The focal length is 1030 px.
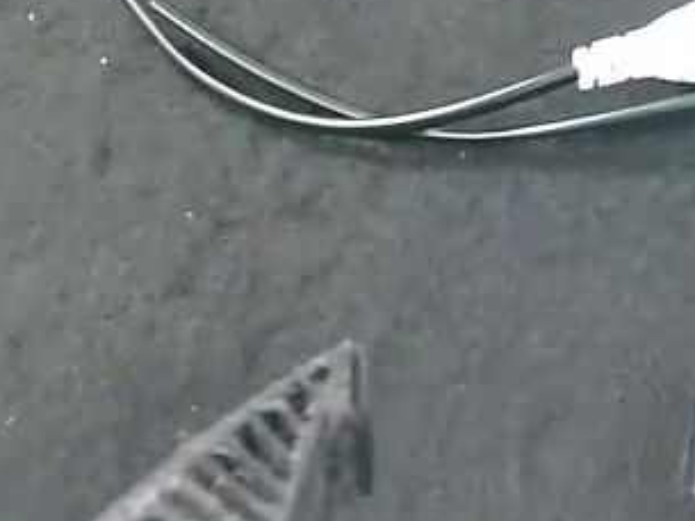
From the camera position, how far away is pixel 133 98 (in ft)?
0.768

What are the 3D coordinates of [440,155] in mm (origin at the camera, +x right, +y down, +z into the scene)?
(20, -22, 217)

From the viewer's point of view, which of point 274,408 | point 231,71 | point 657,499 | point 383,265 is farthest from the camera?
point 231,71

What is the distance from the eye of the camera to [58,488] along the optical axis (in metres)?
0.205

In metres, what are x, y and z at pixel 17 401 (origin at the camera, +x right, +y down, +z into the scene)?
(-0.065, 0.028, 0.213)

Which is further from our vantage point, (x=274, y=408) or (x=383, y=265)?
(x=383, y=265)

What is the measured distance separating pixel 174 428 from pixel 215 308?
2.5cm

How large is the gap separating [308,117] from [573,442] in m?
0.088

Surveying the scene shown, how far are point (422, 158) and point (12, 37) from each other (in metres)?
0.100

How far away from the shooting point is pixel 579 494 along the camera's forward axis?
7.36 inches

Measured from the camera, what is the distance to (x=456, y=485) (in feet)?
0.628

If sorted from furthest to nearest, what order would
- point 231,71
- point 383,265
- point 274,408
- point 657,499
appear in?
point 231,71
point 383,265
point 657,499
point 274,408

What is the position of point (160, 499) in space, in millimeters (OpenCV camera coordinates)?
(-18, 23, 102)

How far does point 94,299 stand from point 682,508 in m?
0.123

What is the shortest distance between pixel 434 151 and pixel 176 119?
0.188 ft

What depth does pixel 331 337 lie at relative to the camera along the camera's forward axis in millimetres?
206

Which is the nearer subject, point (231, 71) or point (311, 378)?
point (311, 378)

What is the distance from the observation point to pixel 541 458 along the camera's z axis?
191 millimetres

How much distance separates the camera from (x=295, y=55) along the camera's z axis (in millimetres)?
232

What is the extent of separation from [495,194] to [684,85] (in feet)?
0.155

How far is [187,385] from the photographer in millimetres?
208

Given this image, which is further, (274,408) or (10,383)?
(10,383)

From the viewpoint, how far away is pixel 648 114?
0.210 m
